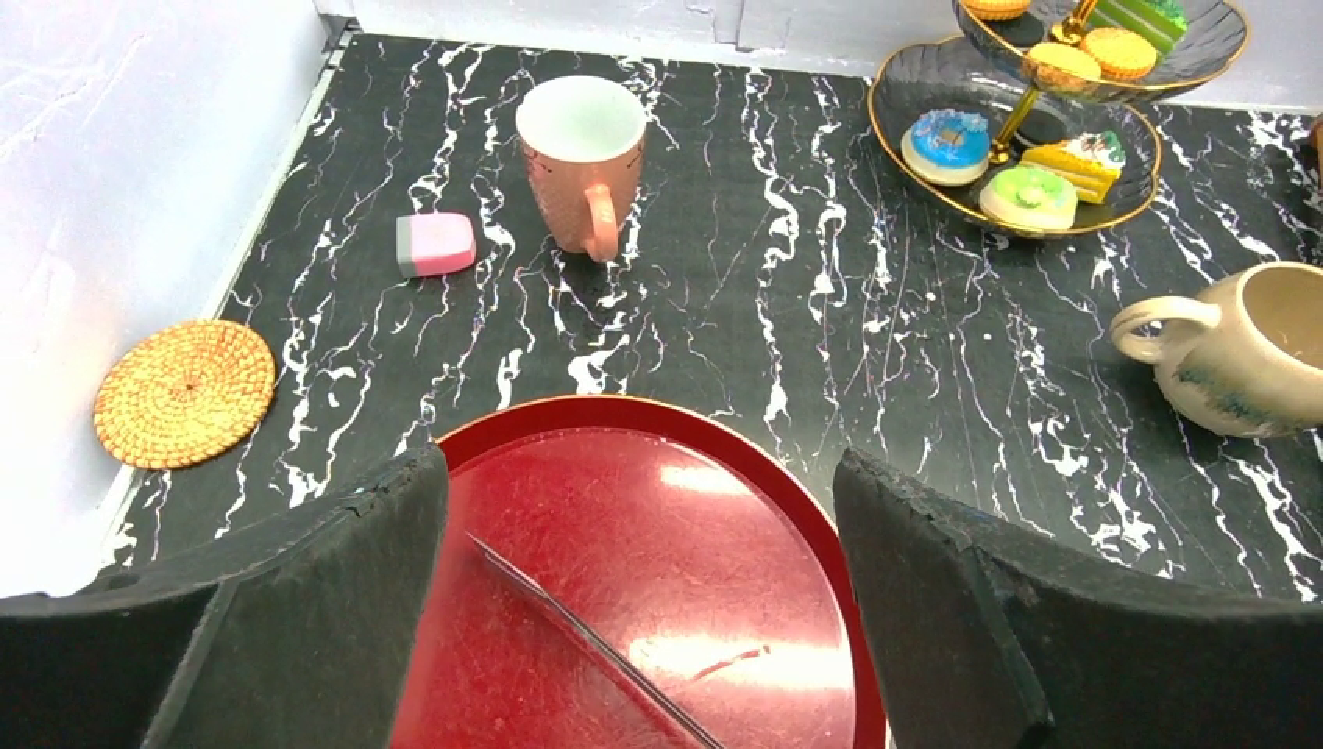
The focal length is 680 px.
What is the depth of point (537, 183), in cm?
43.7
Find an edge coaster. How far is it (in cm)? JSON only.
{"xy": [186, 390], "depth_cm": 42.1}
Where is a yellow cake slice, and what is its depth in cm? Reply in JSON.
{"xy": [1086, 156], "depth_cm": 52.6}
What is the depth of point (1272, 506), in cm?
42.4
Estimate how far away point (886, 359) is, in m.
0.47
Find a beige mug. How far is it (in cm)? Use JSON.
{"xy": [1233, 354], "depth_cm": 39.3}
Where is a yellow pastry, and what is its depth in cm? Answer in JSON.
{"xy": [1117, 47], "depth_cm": 45.6}
